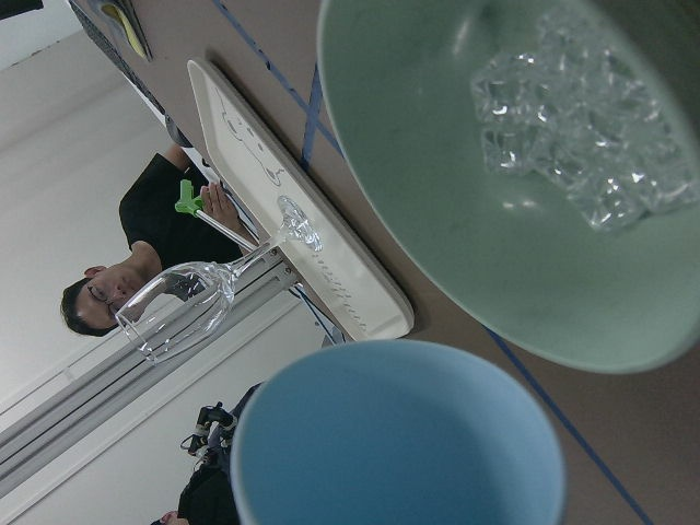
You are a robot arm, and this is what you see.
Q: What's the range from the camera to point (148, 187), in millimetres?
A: 1664mm
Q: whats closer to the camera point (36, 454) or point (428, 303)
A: point (428, 303)
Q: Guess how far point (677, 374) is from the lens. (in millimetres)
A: 214mm
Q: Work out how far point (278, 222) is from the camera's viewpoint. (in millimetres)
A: 608mm
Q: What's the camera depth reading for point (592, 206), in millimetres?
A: 170mm
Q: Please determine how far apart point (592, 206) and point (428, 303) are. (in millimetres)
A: 229mm
